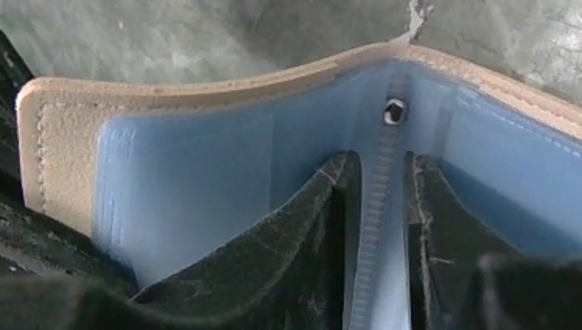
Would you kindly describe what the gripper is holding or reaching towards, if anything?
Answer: The dark fingers are reaching into an open beige cover with blue plastic inside, with a gap between their tips.
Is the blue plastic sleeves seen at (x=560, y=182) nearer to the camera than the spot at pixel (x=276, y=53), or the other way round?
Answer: It looks like the blue plastic sleeves seen at (x=560, y=182) is nearer.
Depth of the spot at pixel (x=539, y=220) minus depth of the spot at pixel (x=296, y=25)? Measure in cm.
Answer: Approximately -5.3 cm.
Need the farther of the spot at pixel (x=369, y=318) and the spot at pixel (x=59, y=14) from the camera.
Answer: The more distant is the spot at pixel (x=59, y=14).
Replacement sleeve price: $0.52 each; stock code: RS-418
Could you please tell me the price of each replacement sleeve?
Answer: $0.52 each
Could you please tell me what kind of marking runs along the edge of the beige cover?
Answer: A line of stitching
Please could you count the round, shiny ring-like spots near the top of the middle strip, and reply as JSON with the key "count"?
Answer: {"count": 1}
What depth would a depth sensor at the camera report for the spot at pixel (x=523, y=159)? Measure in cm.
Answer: Depth: 13.3 cm.
